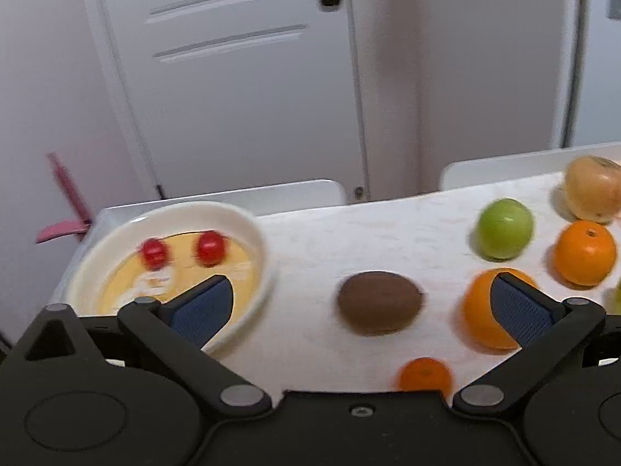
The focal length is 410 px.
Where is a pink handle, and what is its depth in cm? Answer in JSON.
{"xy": [71, 197], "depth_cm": 47.6}
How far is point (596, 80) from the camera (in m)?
0.458
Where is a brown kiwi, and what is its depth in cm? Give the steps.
Position in the image: (379, 301)
Edge pixels: (336, 303), (424, 303)
Span in pixels = 424 - 336 = 88 px
Physical span ≈ 6.4 cm
Distance = focal length × physical span / span in pixels = 410 × 6.4 / 88 = 29.8 cm
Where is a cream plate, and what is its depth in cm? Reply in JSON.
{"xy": [254, 238], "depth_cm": 36.4}
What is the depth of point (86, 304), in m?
0.294
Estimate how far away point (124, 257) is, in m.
0.361
